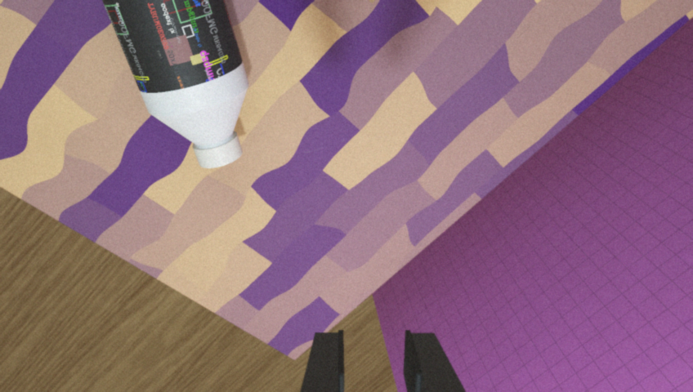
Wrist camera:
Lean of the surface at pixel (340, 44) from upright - 90 deg
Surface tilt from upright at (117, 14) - 47 deg
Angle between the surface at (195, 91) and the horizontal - 10 deg
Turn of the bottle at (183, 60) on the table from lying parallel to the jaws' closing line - 78 deg
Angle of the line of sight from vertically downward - 30 deg
